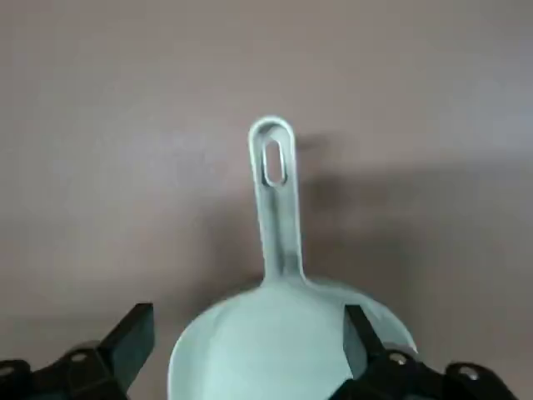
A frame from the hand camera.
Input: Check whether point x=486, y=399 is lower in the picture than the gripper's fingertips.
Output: yes
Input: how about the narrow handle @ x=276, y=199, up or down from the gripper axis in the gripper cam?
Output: up
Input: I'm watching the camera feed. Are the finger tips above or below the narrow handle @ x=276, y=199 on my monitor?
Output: below
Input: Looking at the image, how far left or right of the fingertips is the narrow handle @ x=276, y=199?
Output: right 0.014 m
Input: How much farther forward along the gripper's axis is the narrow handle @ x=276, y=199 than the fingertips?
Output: about 0.152 m
